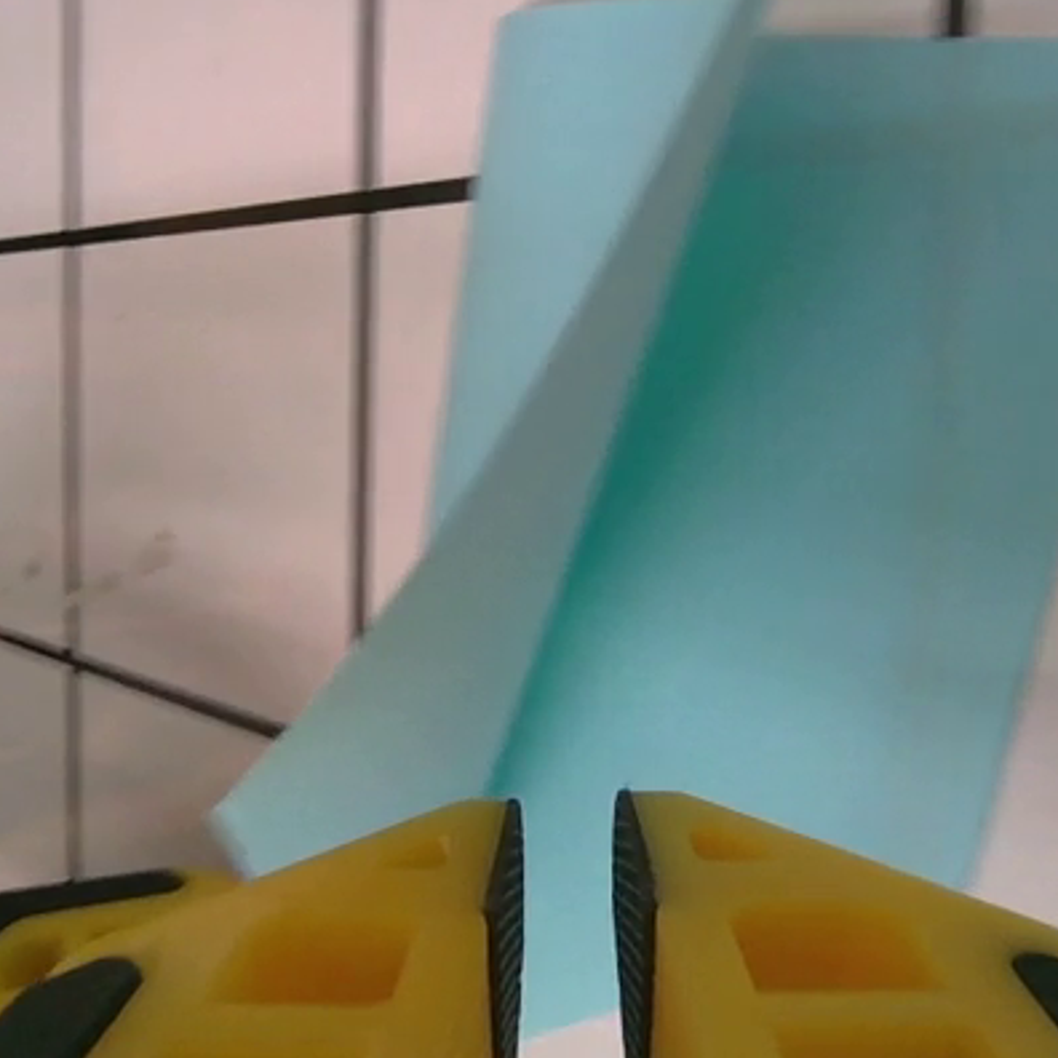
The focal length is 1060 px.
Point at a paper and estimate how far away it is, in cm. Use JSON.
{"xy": [794, 303], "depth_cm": 13.7}
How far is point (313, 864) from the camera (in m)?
0.076
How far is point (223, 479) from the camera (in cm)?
21.2
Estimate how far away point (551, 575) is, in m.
0.163
